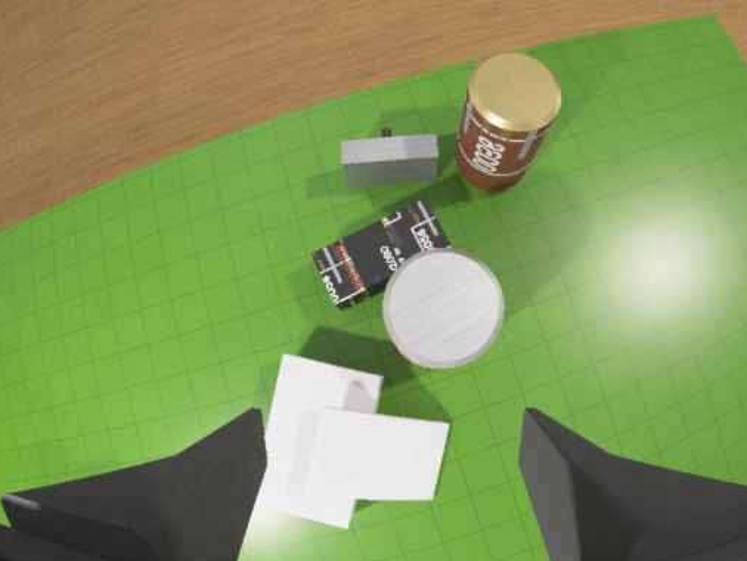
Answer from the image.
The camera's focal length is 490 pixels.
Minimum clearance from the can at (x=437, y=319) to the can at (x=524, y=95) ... 8 centimetres
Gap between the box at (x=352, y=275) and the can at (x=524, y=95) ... 5 centimetres
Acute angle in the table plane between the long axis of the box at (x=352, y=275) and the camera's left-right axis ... 26°
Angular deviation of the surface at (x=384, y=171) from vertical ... 0°
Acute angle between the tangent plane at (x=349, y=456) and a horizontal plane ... 37°
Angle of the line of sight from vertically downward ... 11°
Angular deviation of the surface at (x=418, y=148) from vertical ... 90°
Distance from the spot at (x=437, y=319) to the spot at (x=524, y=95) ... 16 centimetres
